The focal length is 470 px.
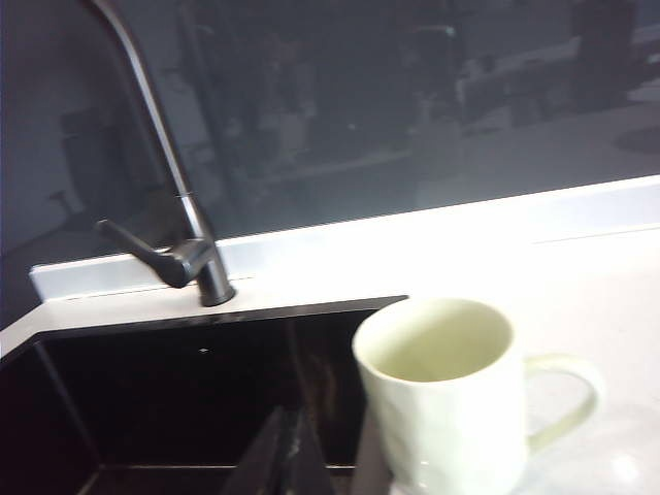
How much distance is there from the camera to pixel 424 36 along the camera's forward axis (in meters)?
0.52

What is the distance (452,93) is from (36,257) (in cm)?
65.8

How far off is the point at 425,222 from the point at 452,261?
0.06 metres

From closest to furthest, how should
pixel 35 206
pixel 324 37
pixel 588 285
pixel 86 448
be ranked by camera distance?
pixel 588 285 → pixel 324 37 → pixel 86 448 → pixel 35 206

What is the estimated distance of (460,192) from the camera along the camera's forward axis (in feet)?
1.89

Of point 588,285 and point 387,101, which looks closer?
point 588,285

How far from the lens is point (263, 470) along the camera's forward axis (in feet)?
0.26

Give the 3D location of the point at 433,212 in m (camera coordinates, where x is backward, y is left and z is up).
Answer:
(-0.573, -0.119, 0.040)

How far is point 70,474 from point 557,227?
2.190 feet

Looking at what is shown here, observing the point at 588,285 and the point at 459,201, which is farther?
the point at 459,201

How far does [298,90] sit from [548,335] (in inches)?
15.08

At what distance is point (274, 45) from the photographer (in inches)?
21.58

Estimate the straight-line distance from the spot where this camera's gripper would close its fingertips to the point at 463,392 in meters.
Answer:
0.15

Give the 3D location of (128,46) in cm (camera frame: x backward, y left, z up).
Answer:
(-50.1, 22.1, 21.2)

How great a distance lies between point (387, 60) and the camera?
53.3cm

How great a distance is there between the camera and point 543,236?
55.0 cm

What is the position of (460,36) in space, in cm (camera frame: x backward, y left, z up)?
(-51.1, -13.5, 22.7)

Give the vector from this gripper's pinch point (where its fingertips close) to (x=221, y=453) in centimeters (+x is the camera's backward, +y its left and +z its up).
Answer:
(-48.8, 13.3, -22.0)

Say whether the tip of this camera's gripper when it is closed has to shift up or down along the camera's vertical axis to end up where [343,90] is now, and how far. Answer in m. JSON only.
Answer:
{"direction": "up", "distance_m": 0.221}

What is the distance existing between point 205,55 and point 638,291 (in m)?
0.52

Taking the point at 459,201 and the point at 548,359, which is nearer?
the point at 548,359

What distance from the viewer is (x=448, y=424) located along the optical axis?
0.753 ft

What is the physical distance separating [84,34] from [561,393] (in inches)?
25.44

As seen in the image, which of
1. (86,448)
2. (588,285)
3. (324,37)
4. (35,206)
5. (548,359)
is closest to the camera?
(548,359)

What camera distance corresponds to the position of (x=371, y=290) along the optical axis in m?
0.53

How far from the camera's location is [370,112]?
558 millimetres

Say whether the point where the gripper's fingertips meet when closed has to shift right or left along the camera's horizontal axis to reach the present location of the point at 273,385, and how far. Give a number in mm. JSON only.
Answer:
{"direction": "left", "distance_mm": 62}
